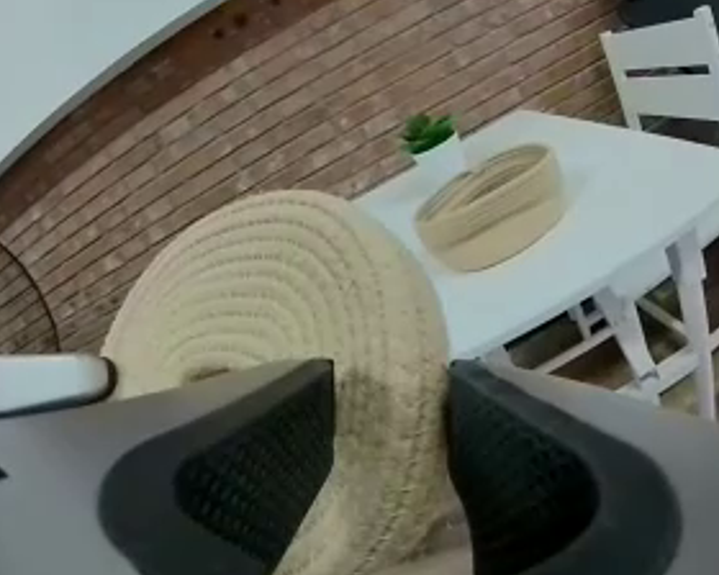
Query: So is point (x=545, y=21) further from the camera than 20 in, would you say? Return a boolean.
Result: true
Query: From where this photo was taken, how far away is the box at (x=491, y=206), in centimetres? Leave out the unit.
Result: 45.1
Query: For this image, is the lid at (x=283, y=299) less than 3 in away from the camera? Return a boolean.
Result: false
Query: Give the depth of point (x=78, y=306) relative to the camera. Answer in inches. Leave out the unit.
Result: 54.3
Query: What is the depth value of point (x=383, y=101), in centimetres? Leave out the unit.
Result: 102.9
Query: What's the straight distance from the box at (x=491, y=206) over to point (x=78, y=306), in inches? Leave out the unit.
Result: 61.8
